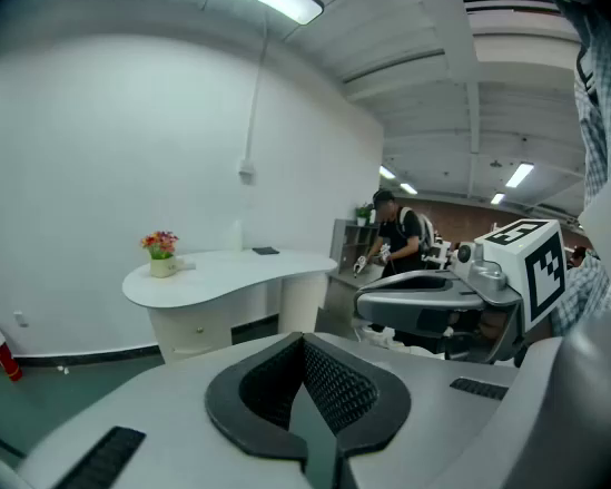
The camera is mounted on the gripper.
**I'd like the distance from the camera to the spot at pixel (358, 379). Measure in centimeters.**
About 5.9 cm.

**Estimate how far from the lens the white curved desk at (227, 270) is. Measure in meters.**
About 0.767 m.

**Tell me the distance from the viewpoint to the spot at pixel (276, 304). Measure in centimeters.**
About 149.4 cm.

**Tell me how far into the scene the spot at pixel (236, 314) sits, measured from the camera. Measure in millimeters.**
About 1240 mm.

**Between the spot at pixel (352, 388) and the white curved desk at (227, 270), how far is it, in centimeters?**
About 81.5 cm.

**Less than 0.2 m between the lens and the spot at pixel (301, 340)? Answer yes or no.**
Yes.

